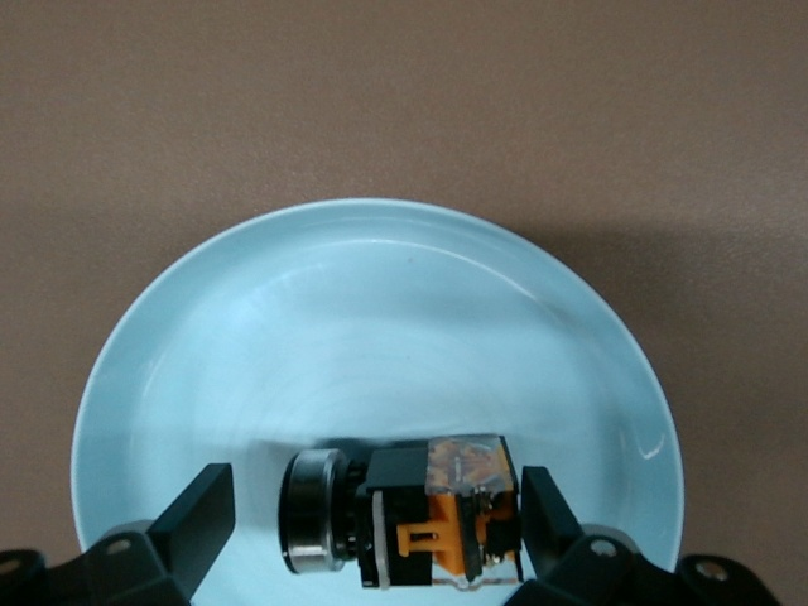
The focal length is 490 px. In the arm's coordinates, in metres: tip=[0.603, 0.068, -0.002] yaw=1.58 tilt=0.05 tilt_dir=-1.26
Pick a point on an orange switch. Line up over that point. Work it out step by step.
Orange switch: at (412, 511)
Going straight down, the gripper lands at: (377, 493)
Error right in the image ≈ 0.013 m
Error up in the image ≈ 0.011 m (measured parallel to the ground, though from here the point appears below the landing spot)
Image right, in the arm's axes = (cos(yaw), sin(yaw)) = (cos(1.58), sin(1.58)) = (-0.009, 1.000)
Image up, in the arm's axes = (-sin(yaw), cos(yaw)) = (-1.000, -0.009)
Move = error right * image right + error up * image up = 0.013 * (-0.009, 1.000) + 0.011 * (-1.000, -0.009) = (-0.011, 0.013) m
Target = tip + move = (0.603, 0.068) + (-0.011, 0.013) = (0.592, 0.081) m
Distance to move = sqrt((-0.011)^2 + 0.013^2) = 0.017 m
Lined up before moving (within 0.02 m)? 0.017 < 0.02, so yes
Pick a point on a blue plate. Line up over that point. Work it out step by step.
Blue plate: at (380, 328)
Going straight down, the gripper lands at: (377, 493)
Error right in the image ≈ 0.003 m
Error up in the image ≈ 0.056 m
Image right, in the arm's axes = (cos(yaw), sin(yaw)) = (cos(1.58), sin(1.58)) = (-0.009, 1.000)
Image up, in the arm's axes = (-sin(yaw), cos(yaw)) = (-1.000, -0.009)
Move = error right * image right + error up * image up = 0.003 * (-0.009, 1.000) + 0.056 * (-1.000, -0.009) = (-0.056, 0.002) m
Target = tip + move = (0.603, 0.068) + (-0.056, 0.002) = (0.547, 0.070) m
Distance to move = sqrt((-0.056)^2 + 0.002^2) = 0.056 m
Lined up before moving (within 0.02 m)? 0.056 >= 0.02, so no
